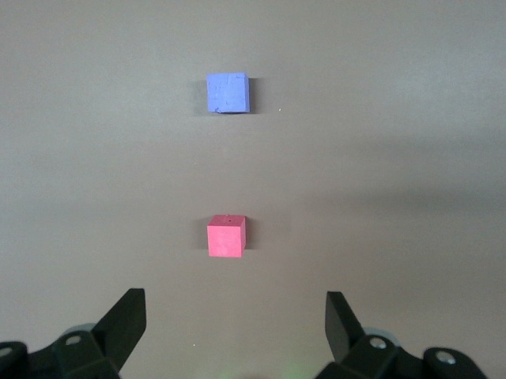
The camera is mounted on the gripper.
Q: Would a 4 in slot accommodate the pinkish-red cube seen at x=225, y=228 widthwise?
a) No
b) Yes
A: b
